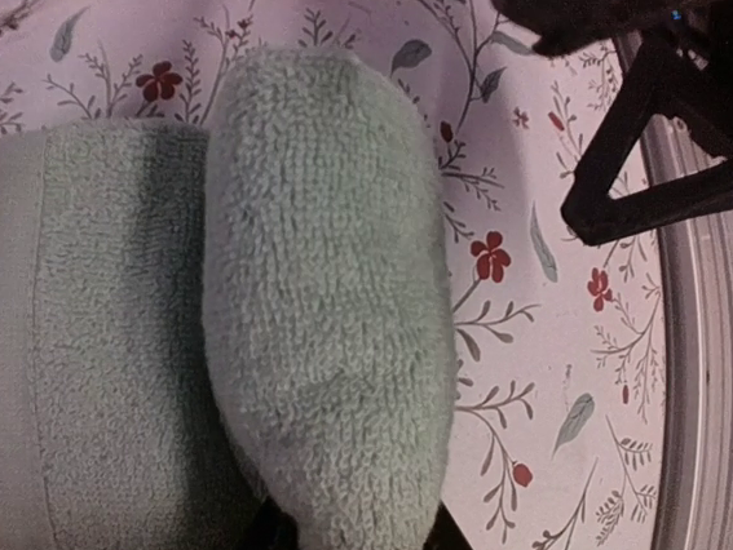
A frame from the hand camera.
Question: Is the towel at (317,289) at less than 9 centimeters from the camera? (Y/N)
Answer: Y.

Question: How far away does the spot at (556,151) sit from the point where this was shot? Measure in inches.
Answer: That's 7.1 inches.

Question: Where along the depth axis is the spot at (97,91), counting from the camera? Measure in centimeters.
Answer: 10.5 centimeters, roughly.

